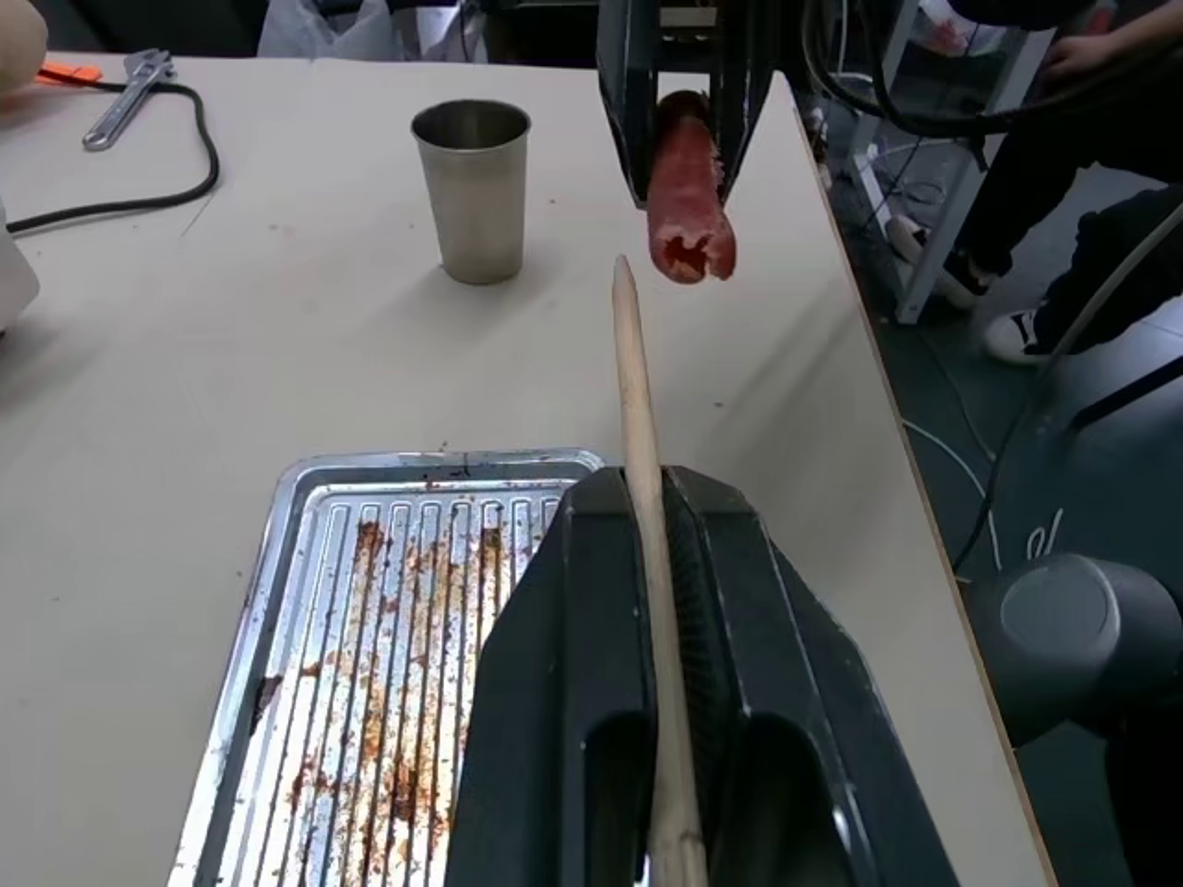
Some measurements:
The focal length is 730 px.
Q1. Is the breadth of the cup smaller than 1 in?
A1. No.

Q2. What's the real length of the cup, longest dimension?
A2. Roughly 4 in.

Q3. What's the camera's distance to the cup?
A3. Roughly 14 in.

